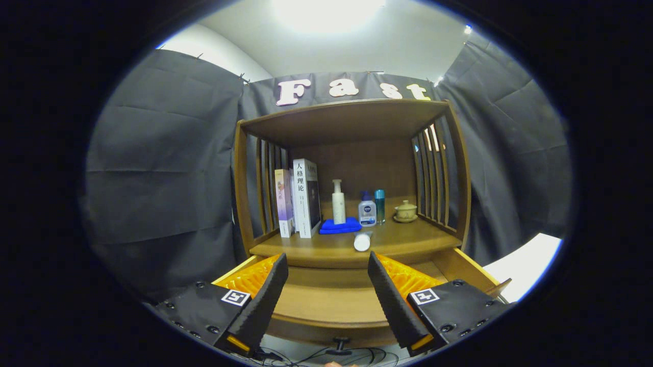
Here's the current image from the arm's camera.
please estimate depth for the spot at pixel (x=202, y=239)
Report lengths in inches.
26.4 in
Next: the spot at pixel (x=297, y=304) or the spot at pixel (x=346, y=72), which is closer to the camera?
the spot at pixel (x=297, y=304)
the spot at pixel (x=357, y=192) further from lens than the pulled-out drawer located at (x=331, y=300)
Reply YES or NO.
YES
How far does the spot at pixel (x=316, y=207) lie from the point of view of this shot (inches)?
22.4 in
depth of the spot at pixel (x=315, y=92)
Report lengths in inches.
43.8 in
